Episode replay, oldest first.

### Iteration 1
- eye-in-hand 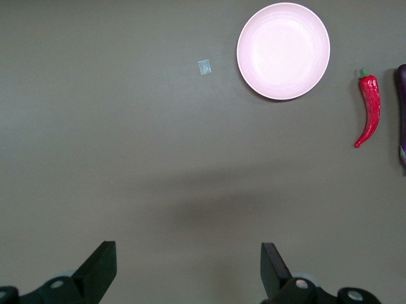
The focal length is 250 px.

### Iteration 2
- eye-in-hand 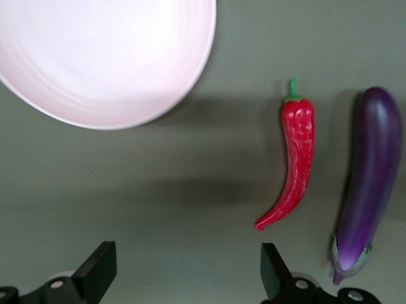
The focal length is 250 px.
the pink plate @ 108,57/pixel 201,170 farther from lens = pixel 201,170
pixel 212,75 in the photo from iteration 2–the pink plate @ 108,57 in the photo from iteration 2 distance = 9.7 centimeters
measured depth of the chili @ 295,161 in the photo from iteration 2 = 25.4 centimeters
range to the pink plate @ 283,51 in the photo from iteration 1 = 53.4 centimeters
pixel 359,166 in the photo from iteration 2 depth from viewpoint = 26.3 centimeters
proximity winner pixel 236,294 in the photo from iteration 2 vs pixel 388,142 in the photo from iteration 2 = pixel 388,142 in the photo from iteration 2
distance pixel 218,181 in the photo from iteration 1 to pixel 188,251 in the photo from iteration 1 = 19.4 centimeters
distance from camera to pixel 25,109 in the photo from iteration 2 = 23.9 centimeters
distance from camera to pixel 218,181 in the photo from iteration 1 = 58.5 centimeters
